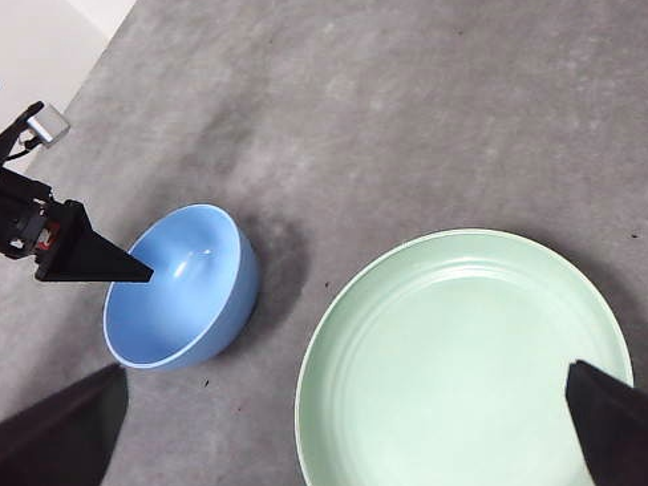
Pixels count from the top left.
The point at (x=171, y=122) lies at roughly six hundred seventy-two millimetres from the camera.
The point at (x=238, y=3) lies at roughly seven hundred seventeen millimetres from the camera.
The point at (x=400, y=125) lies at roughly four hundred eighty-three millimetres from the camera.
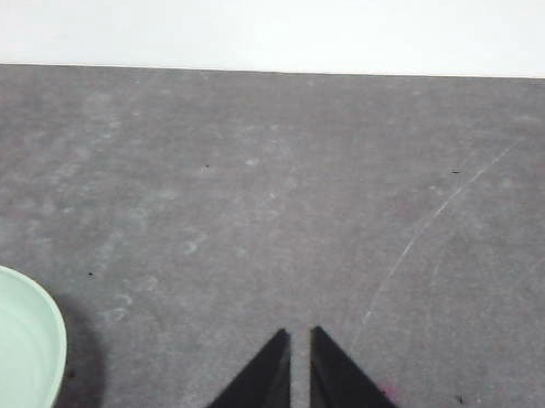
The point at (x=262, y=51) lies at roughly six hundred seventy-seven millimetres from the camera.
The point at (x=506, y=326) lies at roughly two hundred eighty-two millimetres from the camera.
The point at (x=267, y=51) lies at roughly six hundred seventy-six millimetres from the camera.
